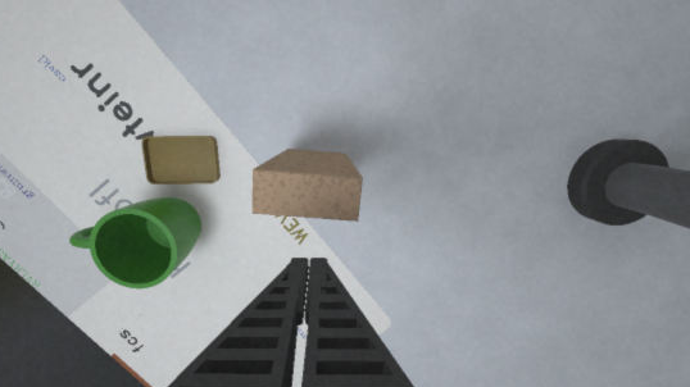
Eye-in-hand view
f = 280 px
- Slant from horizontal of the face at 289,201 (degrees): 0
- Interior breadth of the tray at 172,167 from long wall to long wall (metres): 0.05
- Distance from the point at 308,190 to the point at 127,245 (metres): 0.23
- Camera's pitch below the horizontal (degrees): 76
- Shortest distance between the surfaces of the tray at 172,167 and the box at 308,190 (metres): 0.07
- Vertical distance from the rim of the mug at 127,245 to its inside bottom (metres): 0.06
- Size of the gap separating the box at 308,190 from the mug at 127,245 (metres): 0.10
